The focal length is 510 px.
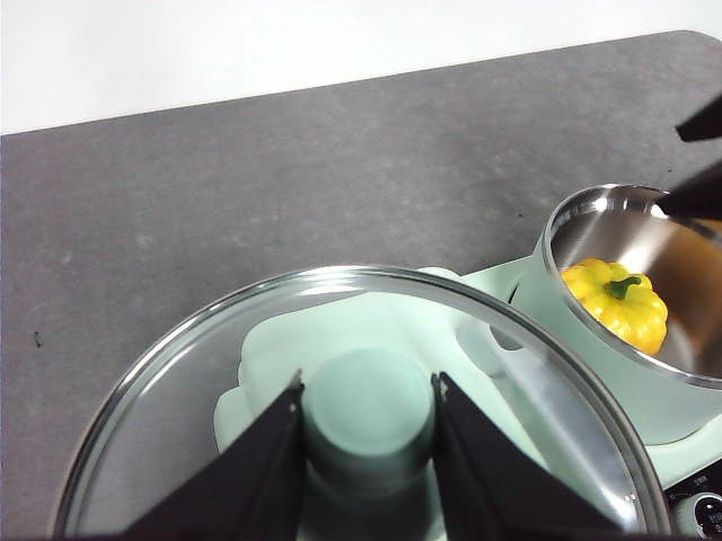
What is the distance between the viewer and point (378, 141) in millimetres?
600

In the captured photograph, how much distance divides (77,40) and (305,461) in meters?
0.559

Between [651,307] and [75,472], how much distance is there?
1.094 feet

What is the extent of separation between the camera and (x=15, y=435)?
35.0cm

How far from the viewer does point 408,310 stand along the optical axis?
189 mm

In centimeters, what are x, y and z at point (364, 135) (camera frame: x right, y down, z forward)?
(-0.5, -16.0, 60.4)

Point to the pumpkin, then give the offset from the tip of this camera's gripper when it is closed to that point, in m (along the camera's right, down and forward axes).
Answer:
[617,302], offset (0.164, -0.006, 0.207)

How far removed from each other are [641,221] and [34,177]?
0.550m

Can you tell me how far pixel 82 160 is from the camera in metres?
0.530

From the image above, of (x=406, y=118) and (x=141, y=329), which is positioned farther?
(x=406, y=118)

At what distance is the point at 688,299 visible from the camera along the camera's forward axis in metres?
0.385

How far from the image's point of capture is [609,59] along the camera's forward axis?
77.4 cm

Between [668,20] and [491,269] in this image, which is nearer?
[491,269]

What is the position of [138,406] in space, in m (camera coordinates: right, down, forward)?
(-0.070, 0.041, 0.155)

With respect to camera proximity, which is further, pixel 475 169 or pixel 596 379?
pixel 475 169

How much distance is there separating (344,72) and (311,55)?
0.053 m

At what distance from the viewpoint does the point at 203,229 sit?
48.8 cm

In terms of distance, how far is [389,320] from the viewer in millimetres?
188
